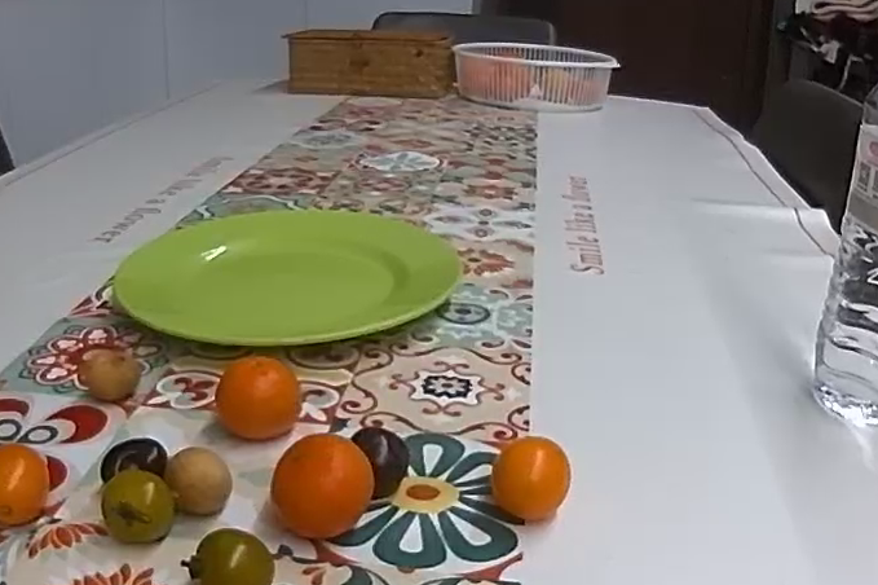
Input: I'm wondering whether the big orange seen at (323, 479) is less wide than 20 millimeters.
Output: No
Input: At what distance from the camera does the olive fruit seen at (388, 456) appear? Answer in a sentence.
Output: The depth at the olive fruit seen at (388, 456) is 321 millimeters.
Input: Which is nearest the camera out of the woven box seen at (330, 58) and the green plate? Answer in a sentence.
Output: Between the green plate and the woven box seen at (330, 58), the nearer to the camera turns out to be the green plate.
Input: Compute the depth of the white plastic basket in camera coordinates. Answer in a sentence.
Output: The white plastic basket is at a depth of 1128 millimeters.
